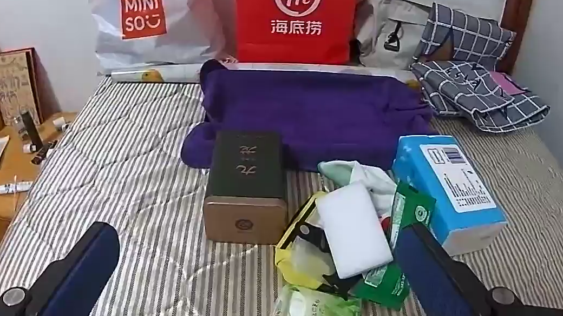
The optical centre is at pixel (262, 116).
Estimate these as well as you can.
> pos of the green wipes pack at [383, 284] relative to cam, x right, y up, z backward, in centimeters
(11.6, -14.6, -27.4)
